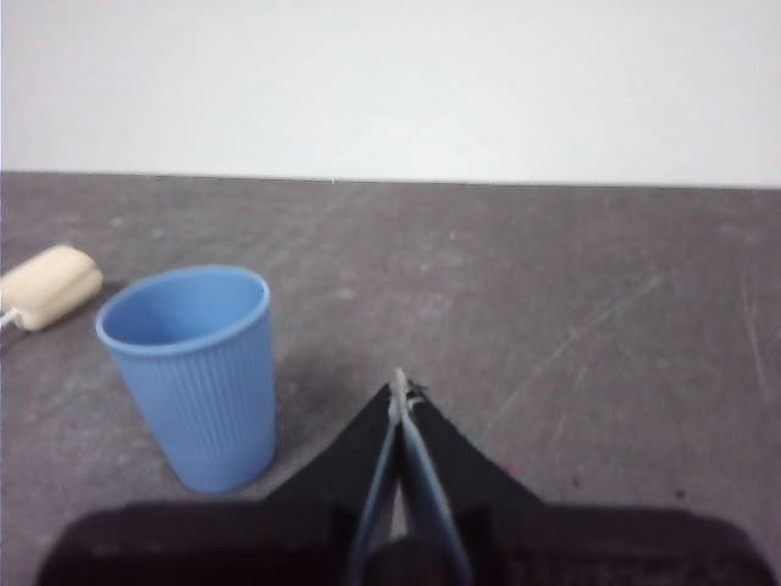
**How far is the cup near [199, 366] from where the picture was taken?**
255 millimetres

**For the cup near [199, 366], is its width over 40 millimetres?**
yes

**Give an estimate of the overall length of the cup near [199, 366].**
122 millimetres

